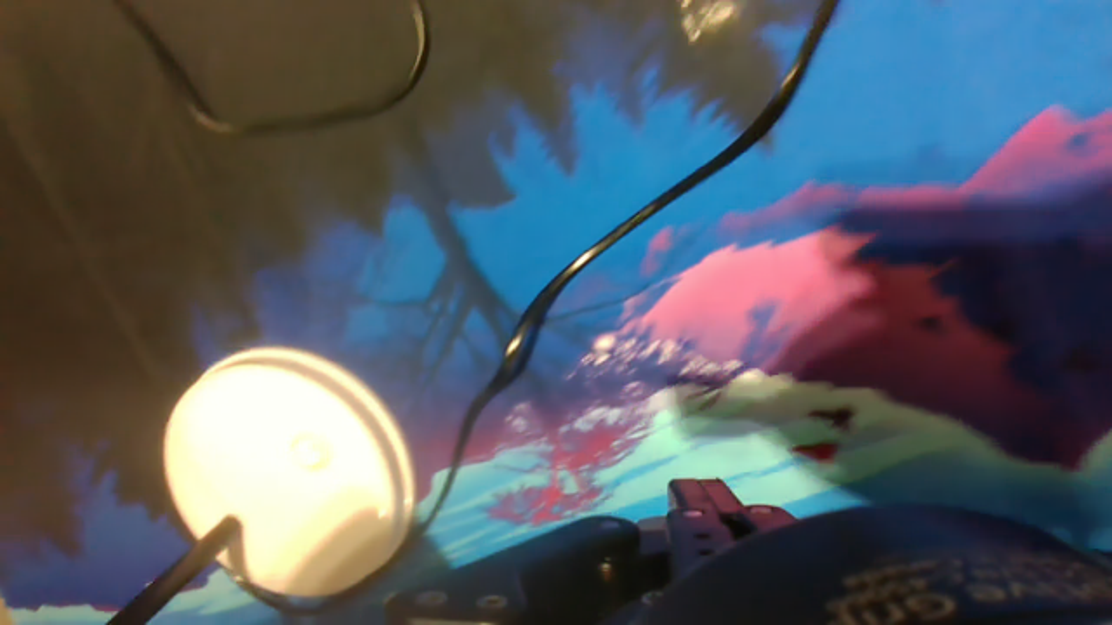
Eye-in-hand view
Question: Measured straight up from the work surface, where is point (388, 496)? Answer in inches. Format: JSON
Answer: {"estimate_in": 0.8}

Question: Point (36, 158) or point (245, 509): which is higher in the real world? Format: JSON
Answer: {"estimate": "point (245, 509)"}

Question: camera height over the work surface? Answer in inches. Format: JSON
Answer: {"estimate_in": 14.2}

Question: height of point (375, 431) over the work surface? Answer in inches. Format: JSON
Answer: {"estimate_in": 0.6}

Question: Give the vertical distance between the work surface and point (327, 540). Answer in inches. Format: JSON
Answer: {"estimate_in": 1.1}

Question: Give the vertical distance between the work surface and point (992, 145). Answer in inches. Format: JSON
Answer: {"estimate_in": 0.0}

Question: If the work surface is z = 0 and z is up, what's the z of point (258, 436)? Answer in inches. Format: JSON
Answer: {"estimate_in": 1.1}

